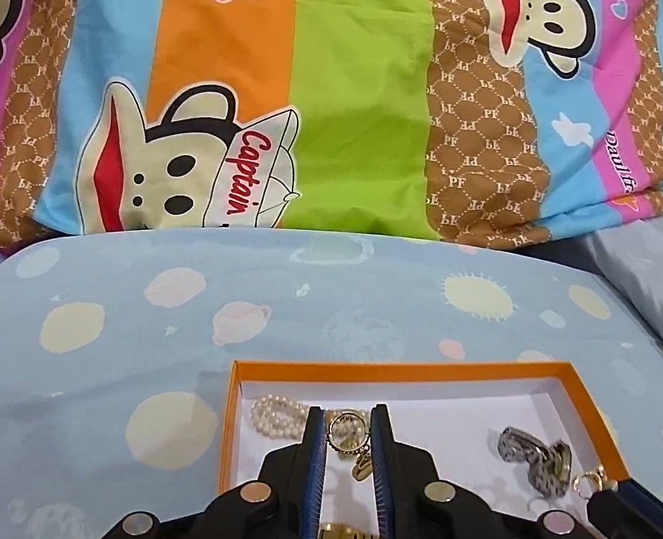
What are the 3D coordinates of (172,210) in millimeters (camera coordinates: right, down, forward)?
(-143, -56, 330)

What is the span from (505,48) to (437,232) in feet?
0.892

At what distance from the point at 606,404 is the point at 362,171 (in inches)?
11.67

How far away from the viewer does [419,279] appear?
31.0 centimetres

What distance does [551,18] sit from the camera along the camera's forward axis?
0.389m

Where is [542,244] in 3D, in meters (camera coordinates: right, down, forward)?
(0.239, -0.034, 0.399)

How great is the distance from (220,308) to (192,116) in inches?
7.28

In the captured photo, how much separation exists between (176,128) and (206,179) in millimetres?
56

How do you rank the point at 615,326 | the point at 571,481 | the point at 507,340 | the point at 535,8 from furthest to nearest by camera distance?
the point at 535,8 > the point at 615,326 > the point at 507,340 > the point at 571,481

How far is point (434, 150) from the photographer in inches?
15.24

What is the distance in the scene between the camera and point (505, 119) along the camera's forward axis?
39.3 centimetres

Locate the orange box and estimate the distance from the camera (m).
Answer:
(410, 372), 0.200 m

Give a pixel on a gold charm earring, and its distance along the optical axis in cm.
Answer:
(347, 434), 18.3 cm

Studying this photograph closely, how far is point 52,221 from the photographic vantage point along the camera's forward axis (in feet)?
1.014

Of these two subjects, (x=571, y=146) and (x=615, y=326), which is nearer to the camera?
(x=615, y=326)

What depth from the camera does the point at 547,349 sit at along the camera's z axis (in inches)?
10.34

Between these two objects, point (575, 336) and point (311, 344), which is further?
point (575, 336)

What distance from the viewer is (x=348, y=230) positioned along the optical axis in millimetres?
347

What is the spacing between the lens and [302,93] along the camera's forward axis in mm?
343
